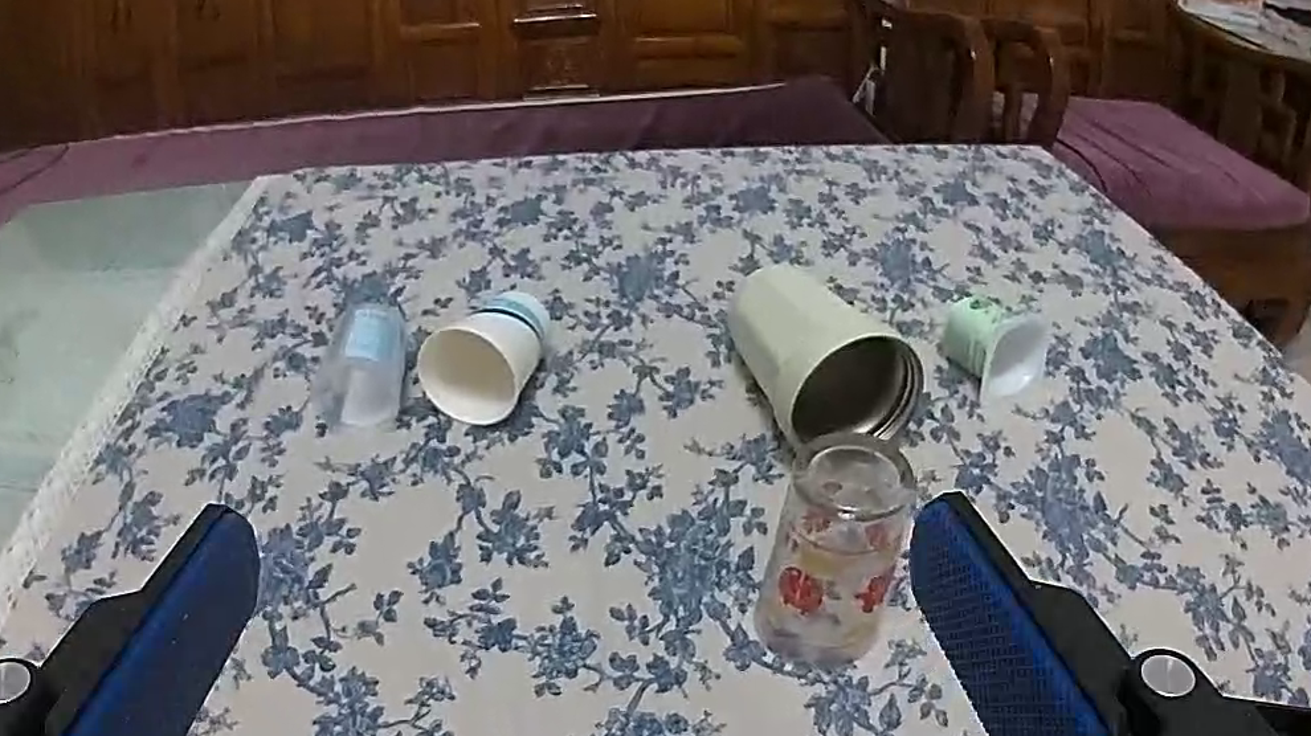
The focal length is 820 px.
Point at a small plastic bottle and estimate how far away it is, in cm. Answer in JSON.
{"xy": [363, 367], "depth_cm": 50.5}
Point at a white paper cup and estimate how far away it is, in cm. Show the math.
Position in the image: (481, 360)
Edges: (431, 400), (550, 323)
Apparent size = sqrt((550 - 431)^2 + (400 - 323)^2) = 142 px
True size ≈ 9.6 cm
Distance = focal length * true size / apparent size = 820 * 9.6 / 142 = 55.4 cm
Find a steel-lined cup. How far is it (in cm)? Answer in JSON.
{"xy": [856, 379], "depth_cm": 50.4}
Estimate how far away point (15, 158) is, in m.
1.456
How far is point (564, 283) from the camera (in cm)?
68.1
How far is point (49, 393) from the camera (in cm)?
56.4
